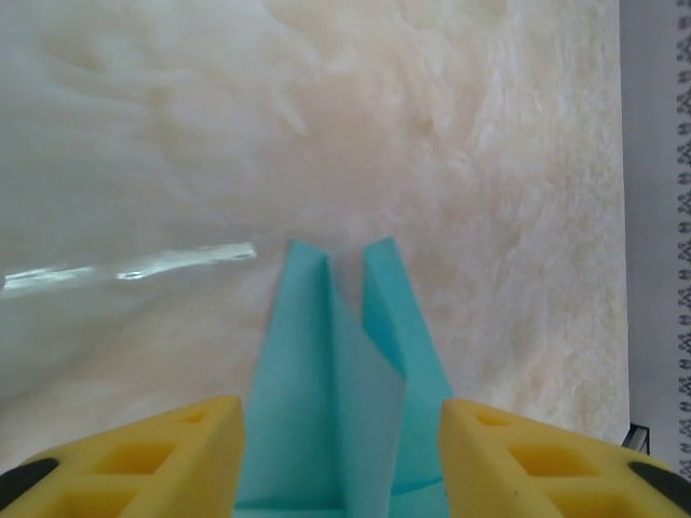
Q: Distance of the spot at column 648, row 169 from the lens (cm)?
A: Approximately 52.7cm.
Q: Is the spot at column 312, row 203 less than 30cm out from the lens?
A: Yes
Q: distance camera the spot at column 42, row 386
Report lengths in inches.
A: 4.1in or so.
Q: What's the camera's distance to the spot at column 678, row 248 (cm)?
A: Looks like 52.1cm.
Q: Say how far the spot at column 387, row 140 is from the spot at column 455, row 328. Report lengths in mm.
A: I get 110mm.
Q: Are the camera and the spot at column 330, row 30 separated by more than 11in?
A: No
